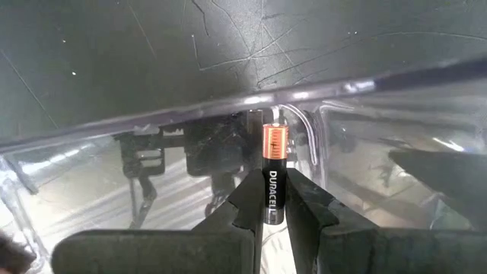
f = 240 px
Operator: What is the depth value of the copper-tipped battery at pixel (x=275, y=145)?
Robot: About 4 in.
